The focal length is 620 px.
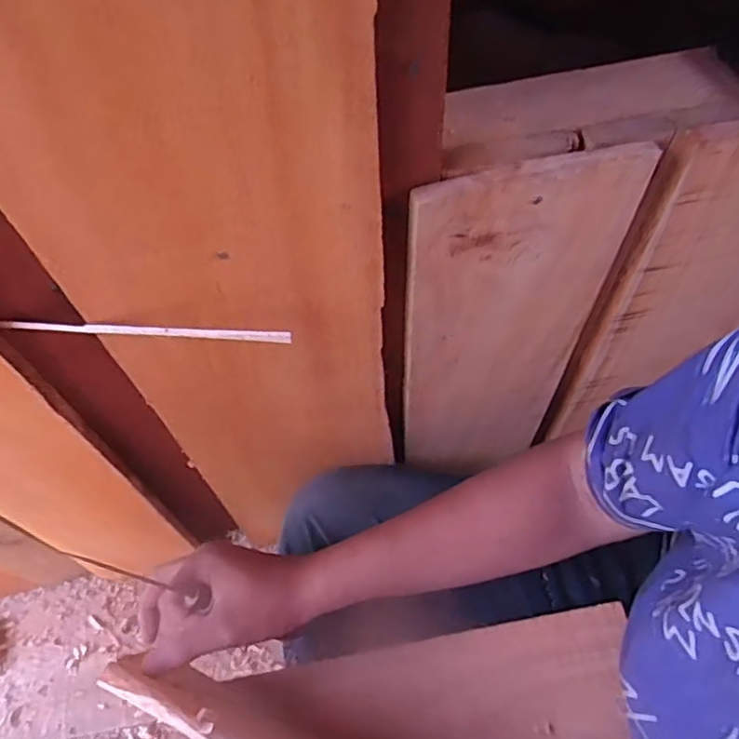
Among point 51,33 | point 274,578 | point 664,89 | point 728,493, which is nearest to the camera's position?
point 51,33

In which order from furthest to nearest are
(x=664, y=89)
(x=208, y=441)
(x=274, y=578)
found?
(x=208, y=441) > (x=274, y=578) > (x=664, y=89)

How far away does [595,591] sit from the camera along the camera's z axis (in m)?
0.512

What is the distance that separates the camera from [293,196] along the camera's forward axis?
0.965ft

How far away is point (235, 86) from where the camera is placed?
0.796 ft

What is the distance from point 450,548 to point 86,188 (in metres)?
0.324

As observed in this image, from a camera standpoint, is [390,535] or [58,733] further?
[58,733]

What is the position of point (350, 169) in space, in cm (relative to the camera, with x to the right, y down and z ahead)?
(-0.9, -9.2, 28.7)

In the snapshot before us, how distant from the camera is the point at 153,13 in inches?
8.50

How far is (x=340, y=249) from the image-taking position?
0.327m

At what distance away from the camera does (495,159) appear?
0.328m

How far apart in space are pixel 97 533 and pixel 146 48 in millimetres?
484

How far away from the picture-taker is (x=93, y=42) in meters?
0.220

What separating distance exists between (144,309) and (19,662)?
0.528m

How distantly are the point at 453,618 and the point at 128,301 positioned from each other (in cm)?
41.0

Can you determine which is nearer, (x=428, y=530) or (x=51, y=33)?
(x=51, y=33)

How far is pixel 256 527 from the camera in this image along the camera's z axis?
2.190ft

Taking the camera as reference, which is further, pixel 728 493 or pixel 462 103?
pixel 462 103

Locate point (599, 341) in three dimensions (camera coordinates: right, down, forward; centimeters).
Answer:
(17.7, -2.2, 48.1)

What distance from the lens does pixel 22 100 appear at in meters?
0.230

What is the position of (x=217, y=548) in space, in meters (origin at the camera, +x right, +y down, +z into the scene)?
(-0.106, 0.125, 0.436)

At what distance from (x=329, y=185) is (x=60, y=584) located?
0.610 metres

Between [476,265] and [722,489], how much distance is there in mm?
175
